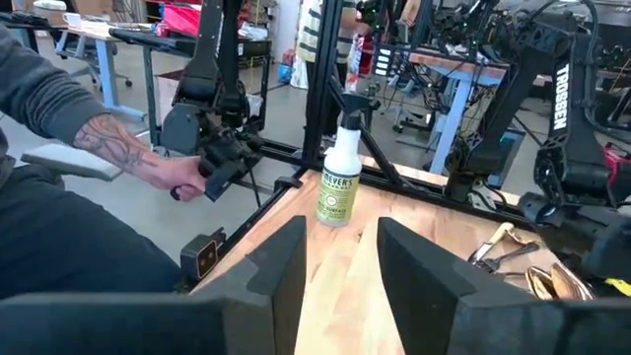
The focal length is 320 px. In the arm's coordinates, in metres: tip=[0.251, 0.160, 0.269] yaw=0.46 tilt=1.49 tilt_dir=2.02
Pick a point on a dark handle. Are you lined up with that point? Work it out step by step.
Dark handle: at (222, 169)
Going straight down, the gripper lands: below the image
Error right in the image ≈ -0.136 m
Error up in the image ≈ 0.347 m
Image right, in the arm's axes = (cos(yaw), sin(yaw)) = (cos(0.46), sin(0.46)) = (0.896, 0.444)
Image up, in the arm's axes = (-sin(yaw), cos(yaw)) = (-0.444, 0.896)
Move = error right · image right + error up · image up = -0.136 · (0.896, 0.444) + 0.347 · (-0.444, 0.896) = (-0.276, 0.251) m
Target = tip + move = (0.251, 0.160) + (-0.276, 0.251) = (-0.025, 0.411) m
Distance to move = √((-0.276)² + 0.251²) = 0.373 m
Lined up (within 0.02 m)? 0.373 ≥ 0.02, so no
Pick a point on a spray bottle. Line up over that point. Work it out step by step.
Spray bottle: at (343, 173)
Going straight down, the gripper lands: below the image
Error right in the image ≈ 0.056 m
Error up in the image ≈ 0.413 m
Image right, in the arm's axes = (cos(yaw), sin(yaw)) = (cos(0.46), sin(0.46)) = (0.896, 0.444)
Image up, in the arm's axes = (-sin(yaw), cos(yaw)) = (-0.444, 0.896)
Move = error right · image right + error up · image up = 0.056 · (0.896, 0.444) + 0.413 · (-0.444, 0.896) = (-0.133, 0.395) m
Target = tip + move = (0.251, 0.160) + (-0.133, 0.395) = (0.118, 0.555) m
Distance to move = √((-0.133)² + 0.395²) = 0.417 m
Lined up to begin with (within 0.02 m)? 0.417 ≥ 0.02, so no
